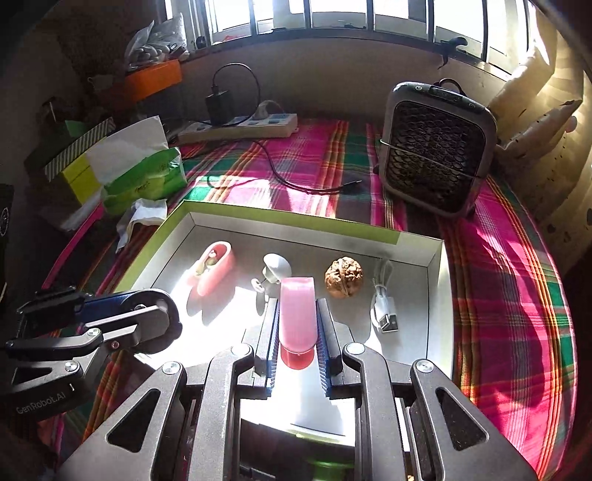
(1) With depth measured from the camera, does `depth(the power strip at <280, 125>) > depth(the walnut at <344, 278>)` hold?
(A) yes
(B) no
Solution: (A) yes
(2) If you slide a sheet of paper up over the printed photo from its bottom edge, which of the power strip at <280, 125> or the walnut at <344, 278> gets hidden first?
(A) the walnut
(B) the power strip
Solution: (A) the walnut
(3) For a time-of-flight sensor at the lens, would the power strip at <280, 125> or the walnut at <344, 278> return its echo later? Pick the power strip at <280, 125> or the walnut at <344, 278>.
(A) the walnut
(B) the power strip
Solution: (B) the power strip
